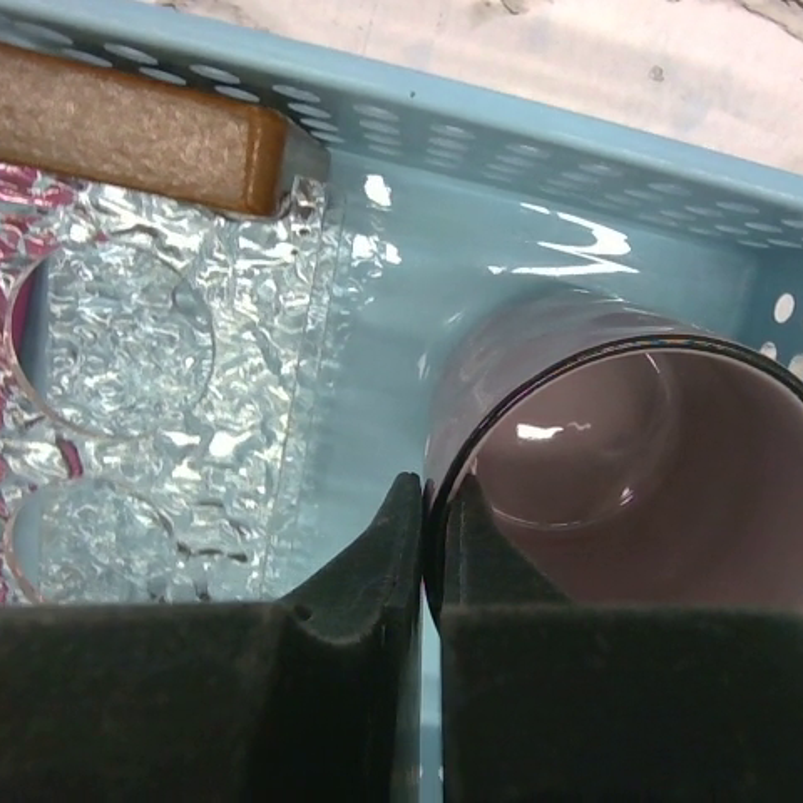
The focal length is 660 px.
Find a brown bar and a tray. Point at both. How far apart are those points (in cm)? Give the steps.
Brown bar: at (97, 117), depth ≈ 10.9 cm
Tray: at (601, 159), depth ≈ 11.9 cm
Difference across the image ≈ 8.7 cm
Depth difference = 11.9 − 10.9 = 1.0 cm
Total distance = √(difference across the image² + depth difference²) = √(8.7² + 1.0²) = 8.8 cm
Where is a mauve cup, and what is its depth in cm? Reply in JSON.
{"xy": [670, 470], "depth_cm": 20.1}
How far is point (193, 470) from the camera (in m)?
0.211
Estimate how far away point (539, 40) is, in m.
0.185
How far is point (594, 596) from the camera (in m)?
0.176
